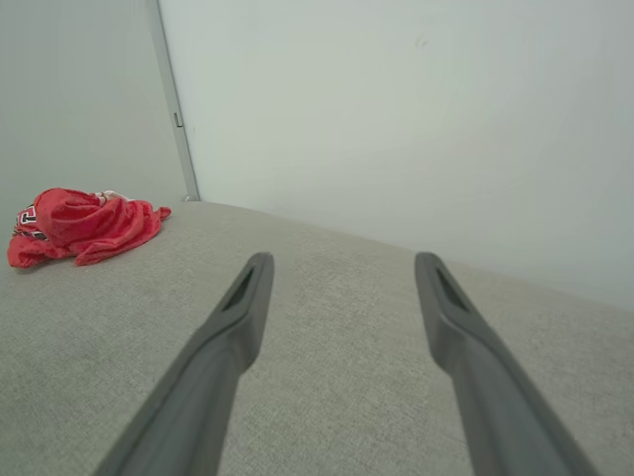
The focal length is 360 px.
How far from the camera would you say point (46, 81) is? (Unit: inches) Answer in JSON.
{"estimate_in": 28.1}

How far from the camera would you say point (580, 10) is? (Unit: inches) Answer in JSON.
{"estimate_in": 15.6}

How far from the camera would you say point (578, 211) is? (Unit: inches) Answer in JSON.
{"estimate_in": 18.5}

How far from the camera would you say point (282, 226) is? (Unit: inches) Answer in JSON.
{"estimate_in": 20.8}

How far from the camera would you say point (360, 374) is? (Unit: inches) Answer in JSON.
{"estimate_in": 10.0}

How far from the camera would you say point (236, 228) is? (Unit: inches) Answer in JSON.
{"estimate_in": 20.6}

